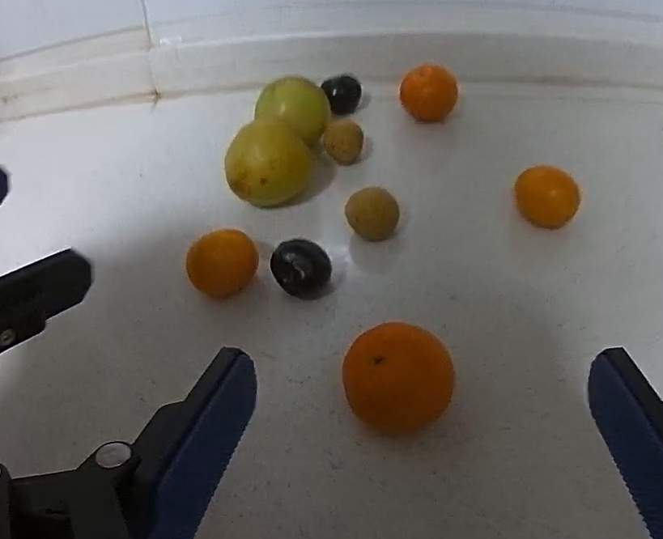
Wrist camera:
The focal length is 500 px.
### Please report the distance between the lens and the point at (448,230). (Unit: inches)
9.9 inches

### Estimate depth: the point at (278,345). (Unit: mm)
213 millimetres

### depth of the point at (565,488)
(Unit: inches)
6.0 inches

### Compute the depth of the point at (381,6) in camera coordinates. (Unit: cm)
33.9 centimetres

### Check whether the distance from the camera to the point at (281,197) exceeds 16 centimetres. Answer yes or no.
Yes

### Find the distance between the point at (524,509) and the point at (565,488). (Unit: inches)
0.7 inches

